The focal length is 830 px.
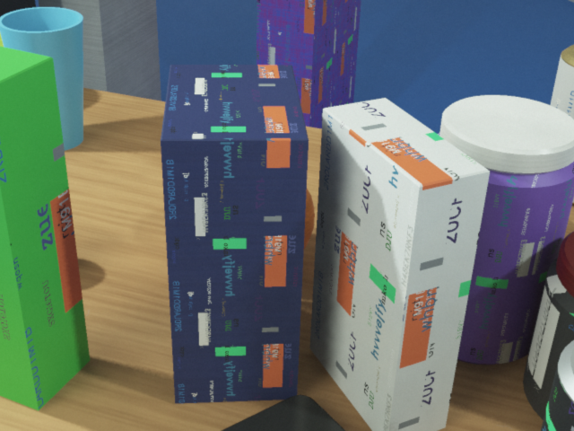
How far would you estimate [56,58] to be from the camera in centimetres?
69.7

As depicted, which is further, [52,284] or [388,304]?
[52,284]

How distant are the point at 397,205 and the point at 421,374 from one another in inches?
3.98

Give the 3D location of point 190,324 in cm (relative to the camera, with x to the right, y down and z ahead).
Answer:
(-5.2, 5.9, 44.8)

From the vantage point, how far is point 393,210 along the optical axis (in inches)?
15.41

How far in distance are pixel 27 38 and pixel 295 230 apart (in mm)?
371

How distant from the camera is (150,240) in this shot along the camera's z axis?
625 mm

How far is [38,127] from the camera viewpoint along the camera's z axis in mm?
409

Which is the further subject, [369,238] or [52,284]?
[52,284]

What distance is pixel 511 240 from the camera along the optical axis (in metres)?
0.459

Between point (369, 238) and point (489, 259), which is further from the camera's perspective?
point (489, 259)

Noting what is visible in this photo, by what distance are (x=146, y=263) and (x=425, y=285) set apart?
10.26 inches

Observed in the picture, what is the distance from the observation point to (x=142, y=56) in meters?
2.196

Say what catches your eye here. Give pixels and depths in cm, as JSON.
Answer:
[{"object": "box", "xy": [234, 230], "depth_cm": 41.9}, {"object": "jar", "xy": [513, 215], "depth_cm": 45.0}]

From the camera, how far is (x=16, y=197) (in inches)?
16.03

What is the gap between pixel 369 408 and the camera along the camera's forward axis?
0.459m

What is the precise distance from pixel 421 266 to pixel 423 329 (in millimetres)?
41

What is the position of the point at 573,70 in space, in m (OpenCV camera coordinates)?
(0.223, -0.113, 0.639)
